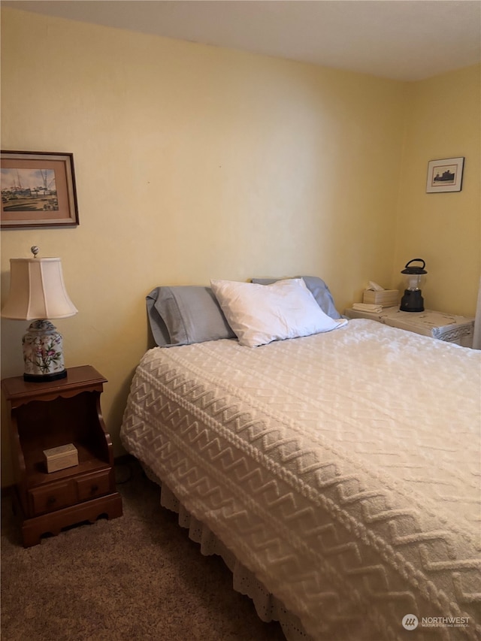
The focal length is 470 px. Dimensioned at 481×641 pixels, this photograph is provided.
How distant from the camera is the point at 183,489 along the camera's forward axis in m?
1.95

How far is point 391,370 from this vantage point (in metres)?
2.11

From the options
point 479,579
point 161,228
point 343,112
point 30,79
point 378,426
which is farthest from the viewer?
point 343,112

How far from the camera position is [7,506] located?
2.32 meters

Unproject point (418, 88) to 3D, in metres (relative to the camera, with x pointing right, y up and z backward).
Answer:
(1.28, 1.66, -3.35)

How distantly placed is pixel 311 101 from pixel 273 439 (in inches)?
92.2

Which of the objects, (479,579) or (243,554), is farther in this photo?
(243,554)

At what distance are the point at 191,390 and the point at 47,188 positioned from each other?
3.98 ft

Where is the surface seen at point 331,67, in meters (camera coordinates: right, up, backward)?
(0.58, 1.63, -3.01)

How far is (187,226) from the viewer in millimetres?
2684

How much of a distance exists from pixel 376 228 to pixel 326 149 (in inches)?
29.2

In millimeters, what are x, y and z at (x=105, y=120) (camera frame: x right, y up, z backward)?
(-679, 1007, -2354)

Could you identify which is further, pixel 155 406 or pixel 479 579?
pixel 155 406

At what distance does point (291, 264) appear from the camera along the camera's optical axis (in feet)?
10.3

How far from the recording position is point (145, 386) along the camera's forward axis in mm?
2326

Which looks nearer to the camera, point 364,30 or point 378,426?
point 378,426

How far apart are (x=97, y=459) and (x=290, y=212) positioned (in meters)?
1.89

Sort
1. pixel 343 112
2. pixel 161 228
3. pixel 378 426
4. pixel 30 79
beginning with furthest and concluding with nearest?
pixel 343 112 > pixel 161 228 > pixel 30 79 > pixel 378 426

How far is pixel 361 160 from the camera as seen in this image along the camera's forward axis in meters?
3.32

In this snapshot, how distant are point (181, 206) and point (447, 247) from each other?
1.92m

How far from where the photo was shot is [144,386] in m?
2.33

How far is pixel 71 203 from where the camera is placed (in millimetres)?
2324

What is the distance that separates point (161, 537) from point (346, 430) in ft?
3.66
